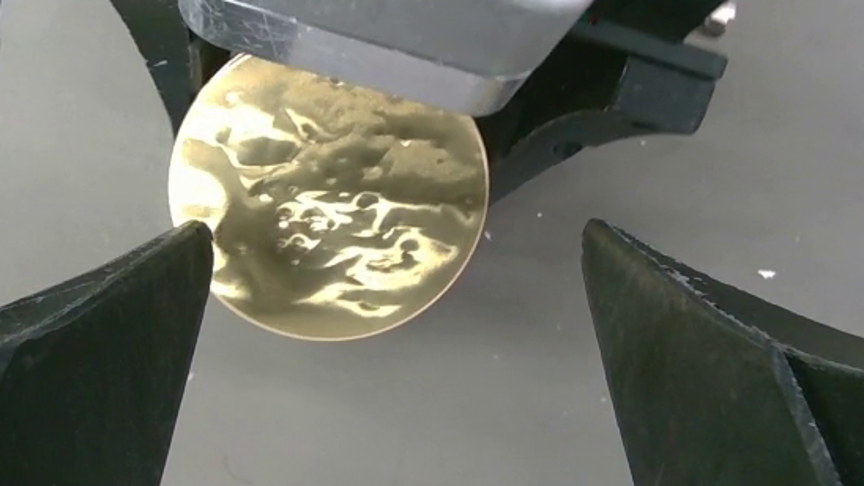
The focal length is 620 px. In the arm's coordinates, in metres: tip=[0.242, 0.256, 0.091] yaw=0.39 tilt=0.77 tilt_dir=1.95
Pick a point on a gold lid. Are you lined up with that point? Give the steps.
Gold lid: pixel (339, 193)
Spot straight below the gripper: (396, 231)
Gap right in the picture ≈ -0.014 m
Gap up in the picture ≈ 0.010 m
Picture right, in the arm's axes = (cos(yaw), sin(yaw)) = (cos(0.39), sin(0.39)) = (0.925, 0.380)
Picture up, in the arm's axes = (-sin(yaw), cos(yaw)) = (-0.380, 0.925)
Move = gap right × picture right + gap up × picture up = -0.014 × (0.925, 0.380) + 0.010 × (-0.380, 0.925) = (-0.017, 0.004) m
Goal = tip + move = (0.242, 0.256) + (-0.017, 0.004) = (0.225, 0.260) m
Length of the move = √((-0.017)² + 0.004²) = 0.017 m
Lined up (within 0.02 m)? 0.017 < 0.02, so yes
